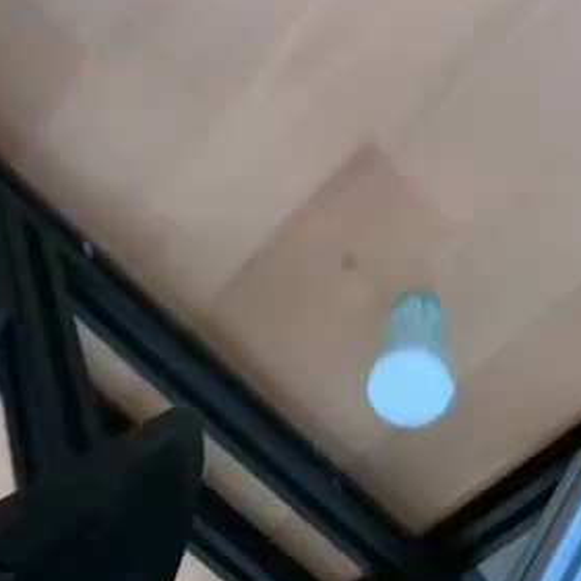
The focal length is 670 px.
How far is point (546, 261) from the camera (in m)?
0.25
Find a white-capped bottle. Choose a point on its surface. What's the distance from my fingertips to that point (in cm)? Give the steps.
Where the fingertips would meet: at (409, 440), depth ≈ 11.0 cm
White-capped bottle: at (408, 367), depth ≈ 20.7 cm
Forward = object depth - fingertip depth = 20.7 - 11.0 = 9.7 cm
Right of the fingertips ≈ 0.9 cm
Down from the fingertips ≈ -0.5 cm
Straight-line distance = sqrt(forward^2 + right^2 + down^2) = sqrt(9.7^2 + 0.9^2 + (-0.5)^2) = 9.8 cm
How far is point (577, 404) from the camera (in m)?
0.27
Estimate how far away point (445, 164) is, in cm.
24.4
